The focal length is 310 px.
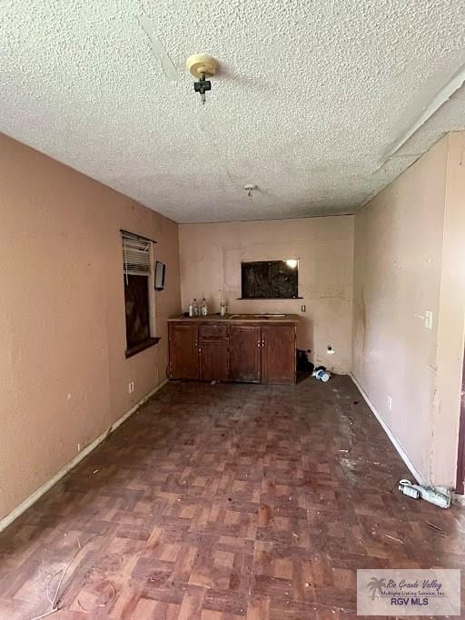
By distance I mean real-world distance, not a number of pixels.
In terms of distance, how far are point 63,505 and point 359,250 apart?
4.09 m

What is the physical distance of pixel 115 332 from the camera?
10.3 feet

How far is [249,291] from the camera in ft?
15.9

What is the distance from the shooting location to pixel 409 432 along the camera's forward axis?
2.45 m

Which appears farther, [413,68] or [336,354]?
[336,354]

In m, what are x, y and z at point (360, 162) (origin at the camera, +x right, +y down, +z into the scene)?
(1.00, -1.15, 2.45)

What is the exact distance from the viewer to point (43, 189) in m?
2.20

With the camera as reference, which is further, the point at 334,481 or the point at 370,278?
the point at 370,278

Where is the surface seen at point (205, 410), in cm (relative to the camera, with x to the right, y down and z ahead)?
(-30, 113, 352)

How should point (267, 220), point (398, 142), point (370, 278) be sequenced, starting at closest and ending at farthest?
point (398, 142)
point (370, 278)
point (267, 220)

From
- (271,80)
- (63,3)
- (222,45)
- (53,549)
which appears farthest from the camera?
(53,549)

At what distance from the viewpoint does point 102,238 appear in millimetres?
2906

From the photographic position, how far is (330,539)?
1.76 meters

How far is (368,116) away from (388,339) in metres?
1.96

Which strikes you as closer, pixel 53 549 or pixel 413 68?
pixel 413 68

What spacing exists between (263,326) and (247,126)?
9.05ft

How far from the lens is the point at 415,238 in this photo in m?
2.35

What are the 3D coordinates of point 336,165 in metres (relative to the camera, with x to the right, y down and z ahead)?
(0.83, -1.16, 2.51)

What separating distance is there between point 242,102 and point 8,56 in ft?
3.23

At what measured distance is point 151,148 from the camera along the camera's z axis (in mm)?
2121

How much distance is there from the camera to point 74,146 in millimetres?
2084

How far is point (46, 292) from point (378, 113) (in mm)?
2377

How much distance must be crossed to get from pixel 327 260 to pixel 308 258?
27 cm
